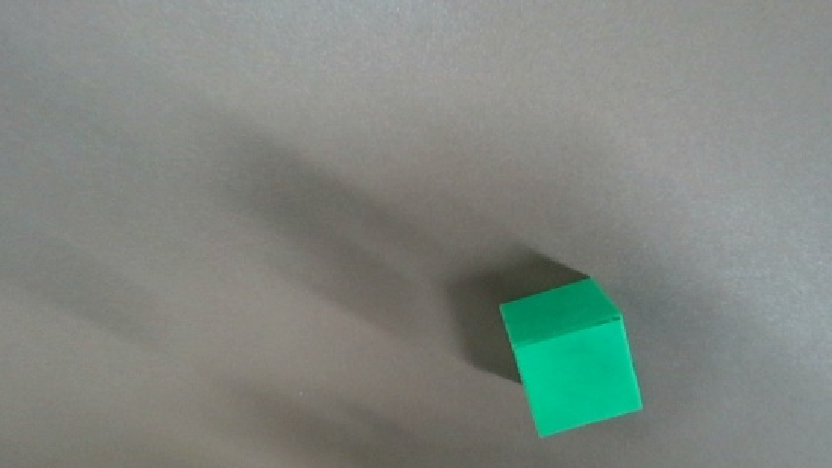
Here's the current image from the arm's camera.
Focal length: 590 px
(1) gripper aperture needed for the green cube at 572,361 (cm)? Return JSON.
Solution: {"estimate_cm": 3.2}
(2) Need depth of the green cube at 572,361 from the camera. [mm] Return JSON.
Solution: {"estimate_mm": 165}
